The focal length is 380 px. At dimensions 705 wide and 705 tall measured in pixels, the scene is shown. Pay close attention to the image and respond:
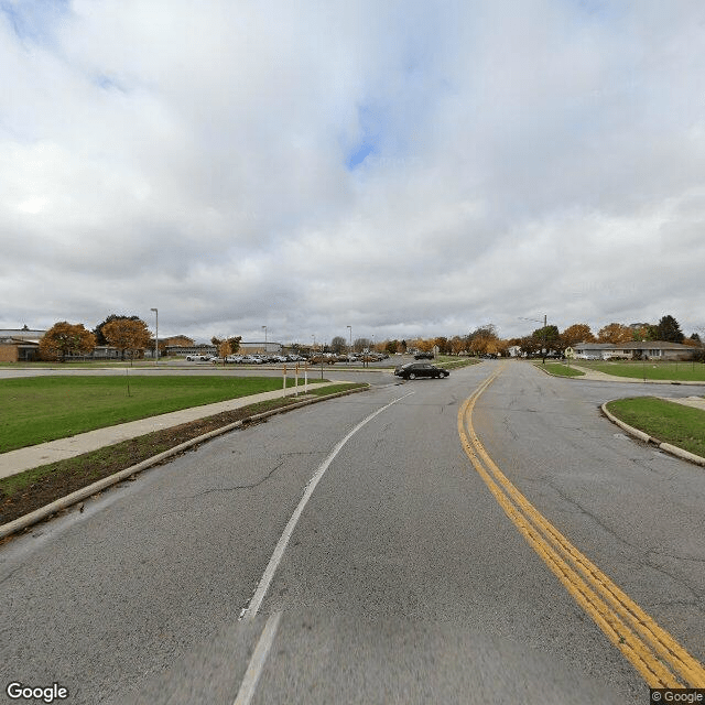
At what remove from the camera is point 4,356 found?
251 feet

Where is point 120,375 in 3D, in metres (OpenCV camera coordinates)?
(-20.04, 1.95, 33.00)

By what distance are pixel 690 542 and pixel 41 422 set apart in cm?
1413

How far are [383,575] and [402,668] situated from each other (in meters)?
1.04

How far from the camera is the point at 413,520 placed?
4727 millimetres

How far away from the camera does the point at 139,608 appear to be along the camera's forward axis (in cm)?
314

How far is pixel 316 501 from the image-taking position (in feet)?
17.5

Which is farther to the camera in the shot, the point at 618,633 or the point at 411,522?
the point at 411,522

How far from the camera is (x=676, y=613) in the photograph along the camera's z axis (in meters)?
3.03

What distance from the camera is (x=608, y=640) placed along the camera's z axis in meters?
2.75

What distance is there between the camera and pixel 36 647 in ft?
8.93

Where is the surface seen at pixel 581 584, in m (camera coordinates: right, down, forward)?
(2.04, 2.07, 3.40)

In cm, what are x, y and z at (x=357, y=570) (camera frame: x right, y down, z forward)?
(5, 209, 366)

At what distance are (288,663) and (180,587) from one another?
1.38m

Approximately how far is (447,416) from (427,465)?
5683 mm

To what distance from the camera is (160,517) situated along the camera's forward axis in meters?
4.92

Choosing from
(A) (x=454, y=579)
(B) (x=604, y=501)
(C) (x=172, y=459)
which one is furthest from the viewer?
(C) (x=172, y=459)

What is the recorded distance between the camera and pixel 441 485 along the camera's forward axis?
5.94m

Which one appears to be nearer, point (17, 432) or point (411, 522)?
point (411, 522)

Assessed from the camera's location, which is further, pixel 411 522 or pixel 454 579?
pixel 411 522

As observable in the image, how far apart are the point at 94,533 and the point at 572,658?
494cm

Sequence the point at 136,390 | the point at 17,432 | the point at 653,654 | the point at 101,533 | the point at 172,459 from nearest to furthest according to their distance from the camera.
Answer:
the point at 653,654 < the point at 101,533 < the point at 172,459 < the point at 17,432 < the point at 136,390

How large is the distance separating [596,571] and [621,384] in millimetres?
28670
